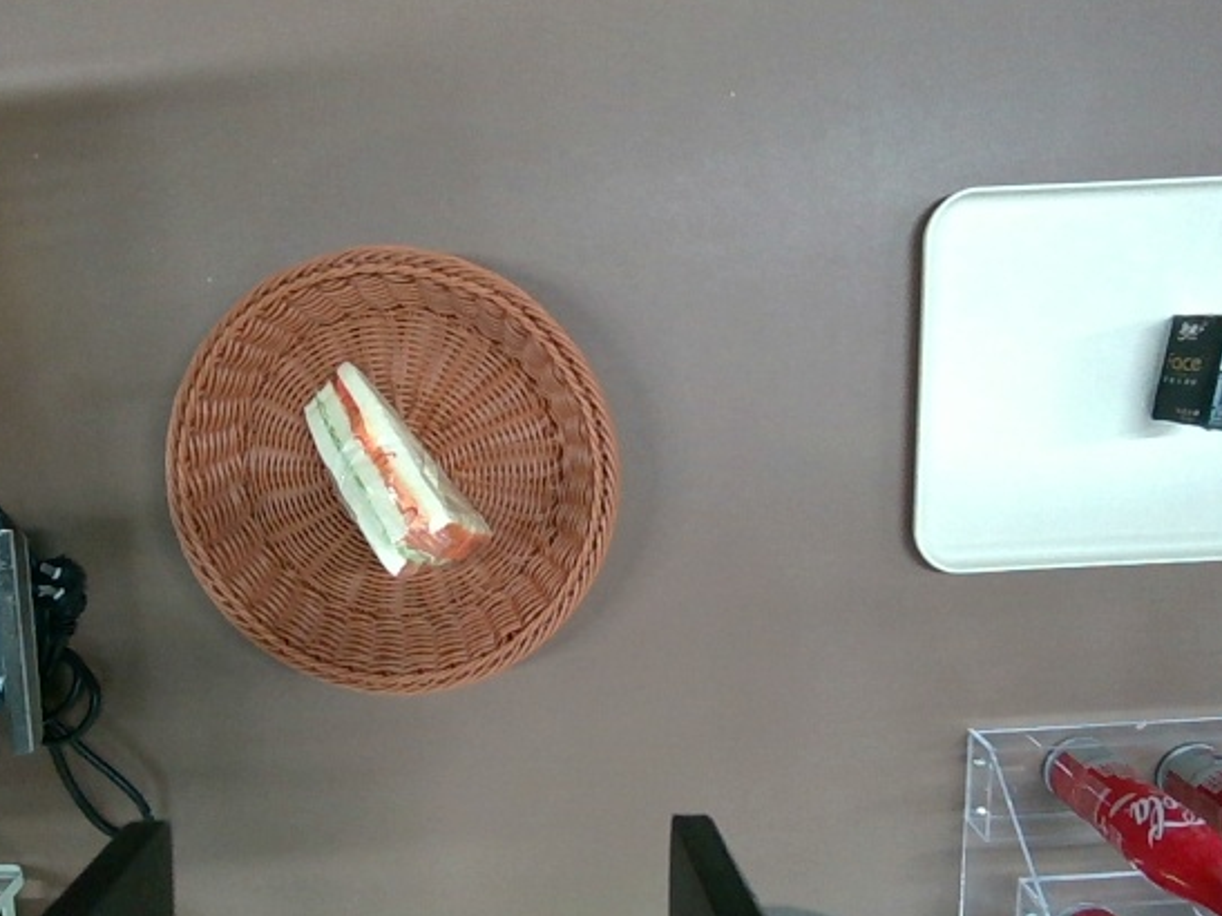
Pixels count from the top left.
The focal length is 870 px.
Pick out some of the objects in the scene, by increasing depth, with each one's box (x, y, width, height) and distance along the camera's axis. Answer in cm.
wrapped sandwich: [306, 362, 185, 214], 51.0 cm
round wicker basket: [168, 248, 451, 445], 59.4 cm

